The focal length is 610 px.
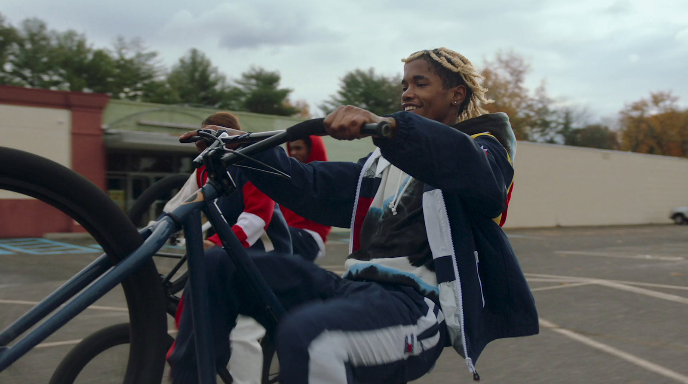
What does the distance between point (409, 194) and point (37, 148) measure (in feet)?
58.9

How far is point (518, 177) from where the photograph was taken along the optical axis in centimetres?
2819

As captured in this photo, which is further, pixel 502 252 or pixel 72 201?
pixel 502 252

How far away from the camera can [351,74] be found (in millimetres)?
46188

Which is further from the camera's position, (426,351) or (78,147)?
(78,147)

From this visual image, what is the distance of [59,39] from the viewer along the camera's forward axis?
39375 mm

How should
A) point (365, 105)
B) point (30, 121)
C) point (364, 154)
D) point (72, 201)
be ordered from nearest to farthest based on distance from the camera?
point (72, 201)
point (30, 121)
point (364, 154)
point (365, 105)

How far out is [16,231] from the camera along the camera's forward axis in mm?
2674

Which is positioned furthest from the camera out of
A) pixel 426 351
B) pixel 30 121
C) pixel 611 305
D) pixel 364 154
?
pixel 364 154

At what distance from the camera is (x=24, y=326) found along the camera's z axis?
4.99 feet

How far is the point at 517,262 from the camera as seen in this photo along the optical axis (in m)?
2.01

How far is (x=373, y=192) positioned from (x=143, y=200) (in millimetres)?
1748

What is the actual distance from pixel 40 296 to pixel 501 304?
1378 mm

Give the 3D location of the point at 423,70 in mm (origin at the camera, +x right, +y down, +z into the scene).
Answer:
(309, -471, 2363)

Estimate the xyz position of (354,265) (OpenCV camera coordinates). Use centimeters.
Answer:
(4, 25, 206)

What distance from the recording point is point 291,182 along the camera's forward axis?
2254 mm

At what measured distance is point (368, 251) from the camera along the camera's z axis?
2100mm

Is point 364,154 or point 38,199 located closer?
point 38,199

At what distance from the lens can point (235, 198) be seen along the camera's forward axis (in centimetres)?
342

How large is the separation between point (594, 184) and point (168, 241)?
32.5 m

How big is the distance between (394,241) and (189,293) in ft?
2.23

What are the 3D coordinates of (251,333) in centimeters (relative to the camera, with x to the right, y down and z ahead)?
(-30, 46, 196)

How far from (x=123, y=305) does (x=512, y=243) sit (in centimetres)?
1575
